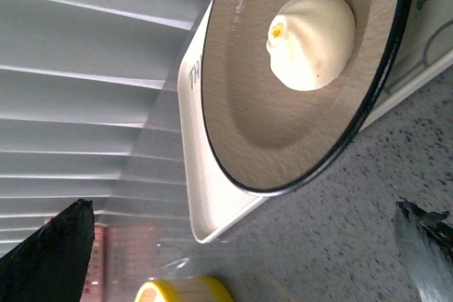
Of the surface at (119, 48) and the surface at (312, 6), the surface at (312, 6) is lower.
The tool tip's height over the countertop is 13 centimeters.
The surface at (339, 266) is 0 centimeters above the countertop.
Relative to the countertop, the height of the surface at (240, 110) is 4 centimeters.
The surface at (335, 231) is 0 centimeters above the countertop.
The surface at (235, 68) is 3 centimeters above the countertop.
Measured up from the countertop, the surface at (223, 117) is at 4 centimeters.
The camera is 17 centimeters above the countertop.
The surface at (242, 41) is 3 centimeters above the countertop.
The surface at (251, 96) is 3 centimeters above the countertop.
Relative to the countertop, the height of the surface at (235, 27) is 4 centimeters.
